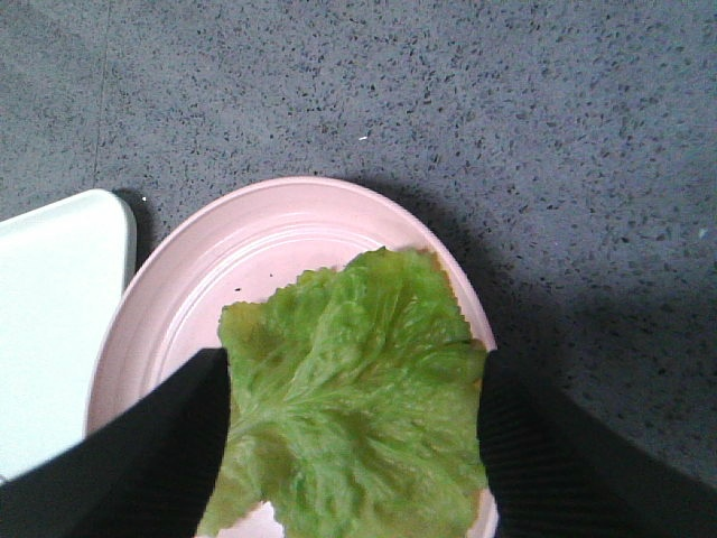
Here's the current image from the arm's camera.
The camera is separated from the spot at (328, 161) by 27 centimetres.
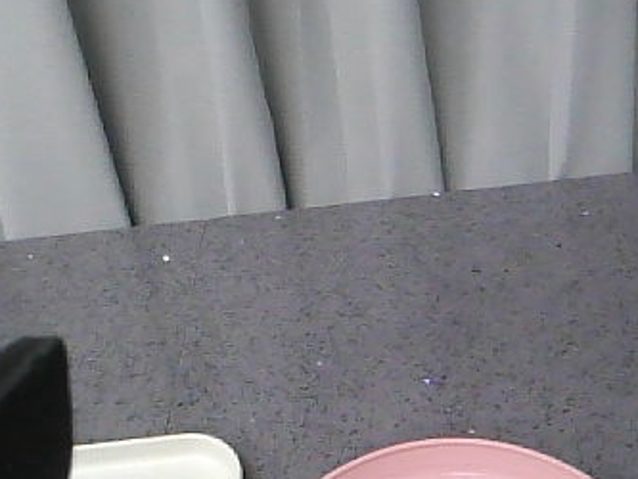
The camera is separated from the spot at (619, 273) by 66 centimetres.
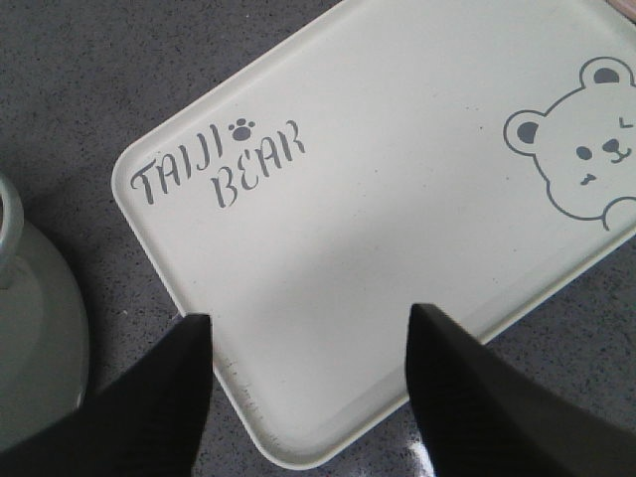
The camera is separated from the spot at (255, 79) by 40 centimetres.
